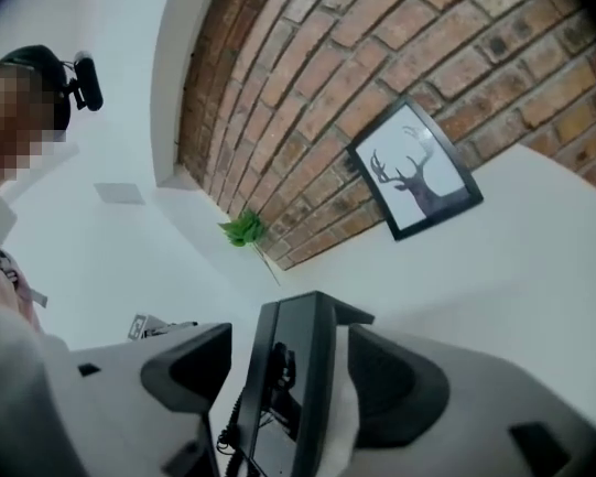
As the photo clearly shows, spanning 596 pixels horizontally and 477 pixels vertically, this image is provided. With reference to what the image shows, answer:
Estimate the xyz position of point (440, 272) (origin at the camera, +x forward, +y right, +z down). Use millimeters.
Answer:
(175, 181, 42)

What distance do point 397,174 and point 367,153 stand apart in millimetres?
68

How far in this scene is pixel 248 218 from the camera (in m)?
0.547

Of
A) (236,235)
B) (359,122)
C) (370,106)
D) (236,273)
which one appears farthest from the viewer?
(236,273)

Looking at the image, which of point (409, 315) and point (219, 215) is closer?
point (409, 315)

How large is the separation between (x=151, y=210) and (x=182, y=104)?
47.8cm

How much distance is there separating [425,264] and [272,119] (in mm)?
422

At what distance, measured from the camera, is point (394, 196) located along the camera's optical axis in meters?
0.255

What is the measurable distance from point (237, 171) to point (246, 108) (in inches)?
7.82

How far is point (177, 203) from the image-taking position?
1.938ft

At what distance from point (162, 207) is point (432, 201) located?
32.54 inches

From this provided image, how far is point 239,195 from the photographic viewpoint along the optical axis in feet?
1.853

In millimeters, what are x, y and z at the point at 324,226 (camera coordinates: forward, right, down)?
(463, 74, -34)

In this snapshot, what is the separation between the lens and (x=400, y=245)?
0.267 m

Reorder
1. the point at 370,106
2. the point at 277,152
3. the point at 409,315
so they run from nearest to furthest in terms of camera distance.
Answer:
the point at 409,315 < the point at 370,106 < the point at 277,152

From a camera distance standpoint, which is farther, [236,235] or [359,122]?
[236,235]

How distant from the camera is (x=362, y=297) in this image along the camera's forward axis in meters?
0.275

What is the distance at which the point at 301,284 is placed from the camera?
0.526 metres

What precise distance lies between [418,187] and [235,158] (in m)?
0.485

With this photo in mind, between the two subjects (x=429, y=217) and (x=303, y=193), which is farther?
(x=303, y=193)

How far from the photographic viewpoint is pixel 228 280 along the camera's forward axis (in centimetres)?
59.1

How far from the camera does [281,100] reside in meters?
0.306

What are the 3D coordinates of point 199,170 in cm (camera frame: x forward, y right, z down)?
(58.9, -39.9, -28.3)
